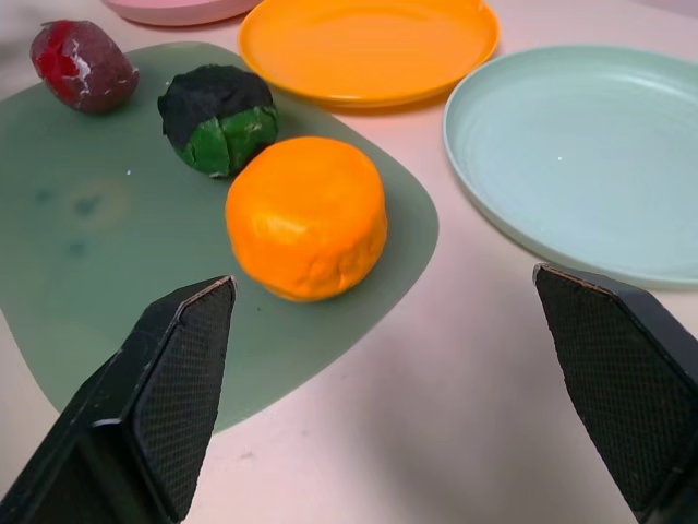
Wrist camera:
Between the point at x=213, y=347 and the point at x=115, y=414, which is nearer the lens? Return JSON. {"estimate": "point at x=115, y=414"}
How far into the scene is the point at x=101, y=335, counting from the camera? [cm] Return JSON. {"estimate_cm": 19.3}
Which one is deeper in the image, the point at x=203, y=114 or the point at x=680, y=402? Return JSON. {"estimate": "point at x=203, y=114"}
